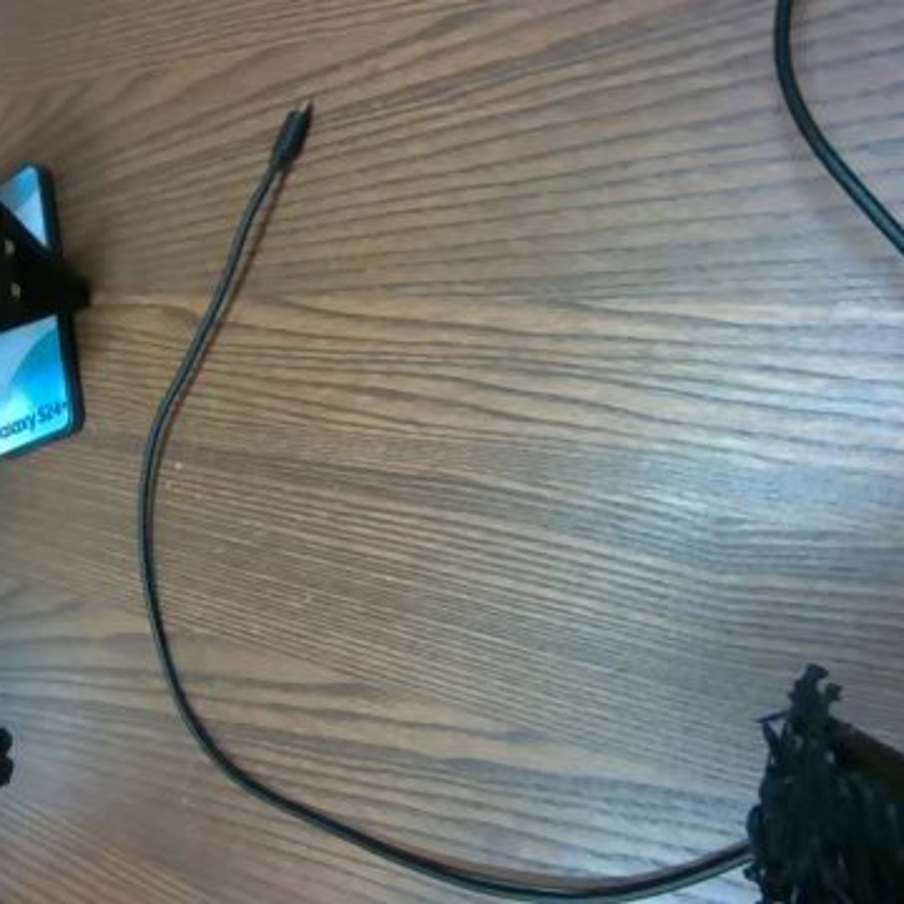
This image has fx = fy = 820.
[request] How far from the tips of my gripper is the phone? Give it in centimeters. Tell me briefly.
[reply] 40.9 centimetres in a straight line.
